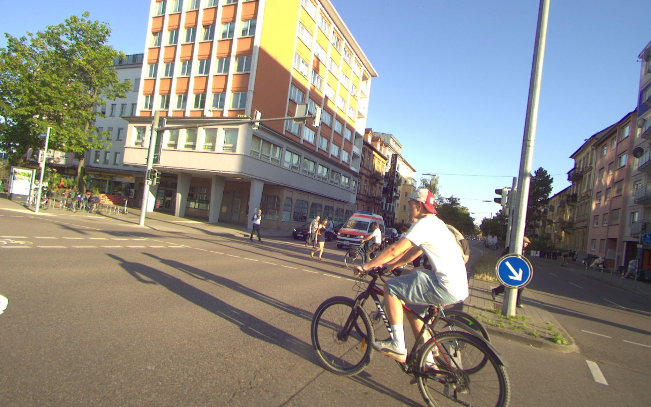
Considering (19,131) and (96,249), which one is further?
(19,131)

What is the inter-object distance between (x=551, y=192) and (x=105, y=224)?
6762cm

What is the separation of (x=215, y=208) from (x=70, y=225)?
15.7 meters

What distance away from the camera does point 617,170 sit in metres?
36.1

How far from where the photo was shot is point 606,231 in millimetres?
36770

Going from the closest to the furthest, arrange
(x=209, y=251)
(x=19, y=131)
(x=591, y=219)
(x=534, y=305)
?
(x=534, y=305) → (x=209, y=251) → (x=19, y=131) → (x=591, y=219)

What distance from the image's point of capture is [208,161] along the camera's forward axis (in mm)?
27534

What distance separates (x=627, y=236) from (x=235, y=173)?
119ft

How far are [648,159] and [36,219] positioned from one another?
40.2 m

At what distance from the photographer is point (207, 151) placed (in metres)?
27.6

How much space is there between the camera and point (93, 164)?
44.9 metres

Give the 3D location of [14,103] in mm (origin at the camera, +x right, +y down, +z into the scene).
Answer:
(-26823, -8238, 30252)

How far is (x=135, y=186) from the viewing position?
4113cm

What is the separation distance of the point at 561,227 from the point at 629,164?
3209cm

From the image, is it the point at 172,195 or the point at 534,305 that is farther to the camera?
the point at 172,195

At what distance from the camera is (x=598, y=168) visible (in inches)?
1742

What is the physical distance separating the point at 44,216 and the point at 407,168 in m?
69.3

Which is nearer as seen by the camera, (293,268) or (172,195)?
(293,268)

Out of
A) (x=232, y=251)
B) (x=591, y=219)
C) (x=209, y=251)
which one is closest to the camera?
(x=209, y=251)

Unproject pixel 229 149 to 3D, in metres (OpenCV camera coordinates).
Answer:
(-7.54, -4.05, 27.01)

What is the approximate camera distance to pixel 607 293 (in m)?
16.3

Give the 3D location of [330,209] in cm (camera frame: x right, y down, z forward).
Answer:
(60, 73, 4342)

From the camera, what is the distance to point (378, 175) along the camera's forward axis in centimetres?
5589
